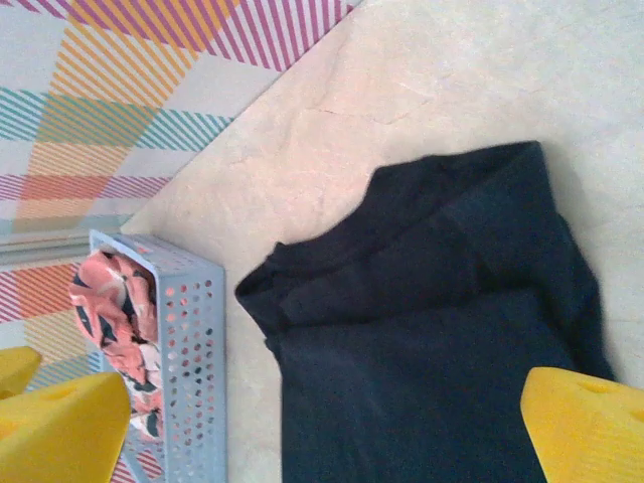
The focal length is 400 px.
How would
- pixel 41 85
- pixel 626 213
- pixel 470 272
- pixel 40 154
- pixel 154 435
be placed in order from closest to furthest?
pixel 626 213 → pixel 470 272 → pixel 41 85 → pixel 40 154 → pixel 154 435

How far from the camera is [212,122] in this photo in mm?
406

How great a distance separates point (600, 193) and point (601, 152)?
19 millimetres

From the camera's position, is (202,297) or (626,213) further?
(202,297)

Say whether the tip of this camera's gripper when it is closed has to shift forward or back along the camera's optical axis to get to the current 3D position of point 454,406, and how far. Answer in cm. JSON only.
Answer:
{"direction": "forward", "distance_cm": 12.8}

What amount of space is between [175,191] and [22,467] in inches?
19.80

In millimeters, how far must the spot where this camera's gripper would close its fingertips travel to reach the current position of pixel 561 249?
154

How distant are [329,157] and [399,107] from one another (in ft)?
0.240

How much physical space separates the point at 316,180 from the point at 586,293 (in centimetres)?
20.6

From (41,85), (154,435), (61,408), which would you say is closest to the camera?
(61,408)

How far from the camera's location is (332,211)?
321 mm

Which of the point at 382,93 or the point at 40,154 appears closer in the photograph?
the point at 382,93

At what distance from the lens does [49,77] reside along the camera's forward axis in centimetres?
28.3

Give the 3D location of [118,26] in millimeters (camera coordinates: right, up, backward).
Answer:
(-127, 138, -250)

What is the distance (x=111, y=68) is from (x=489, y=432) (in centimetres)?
34.4

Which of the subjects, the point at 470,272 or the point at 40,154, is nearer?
the point at 470,272

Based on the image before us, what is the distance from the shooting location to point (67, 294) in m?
0.732

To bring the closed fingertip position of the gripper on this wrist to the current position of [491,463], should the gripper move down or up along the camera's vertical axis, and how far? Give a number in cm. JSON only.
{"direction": "down", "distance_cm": 8.4}

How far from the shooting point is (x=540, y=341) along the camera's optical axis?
191 millimetres

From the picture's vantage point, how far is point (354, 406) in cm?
27.3

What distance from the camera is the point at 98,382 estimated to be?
0.083 metres

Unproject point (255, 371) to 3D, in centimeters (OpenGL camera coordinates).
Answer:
(-6.9, -14.2, -43.5)

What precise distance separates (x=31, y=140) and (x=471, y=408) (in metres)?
0.419

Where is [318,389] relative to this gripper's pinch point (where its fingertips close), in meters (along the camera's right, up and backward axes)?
(-0.001, -0.077, -0.208)

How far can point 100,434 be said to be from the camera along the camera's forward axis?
83mm

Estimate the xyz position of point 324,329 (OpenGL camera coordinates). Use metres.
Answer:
(0.005, -0.065, -0.298)

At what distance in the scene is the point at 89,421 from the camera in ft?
0.260
